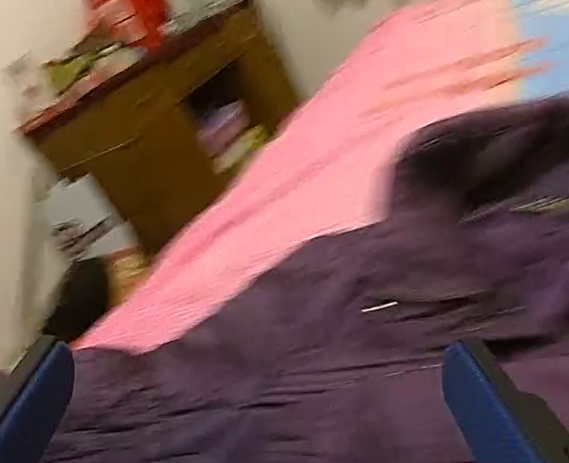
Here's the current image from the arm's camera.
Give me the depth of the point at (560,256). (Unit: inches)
10.2 inches
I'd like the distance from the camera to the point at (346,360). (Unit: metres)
0.281 metres
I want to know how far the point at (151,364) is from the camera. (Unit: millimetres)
325 millimetres
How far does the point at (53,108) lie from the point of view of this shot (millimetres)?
1561 millimetres
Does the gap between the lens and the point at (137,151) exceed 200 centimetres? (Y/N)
N
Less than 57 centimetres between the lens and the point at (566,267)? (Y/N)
Y
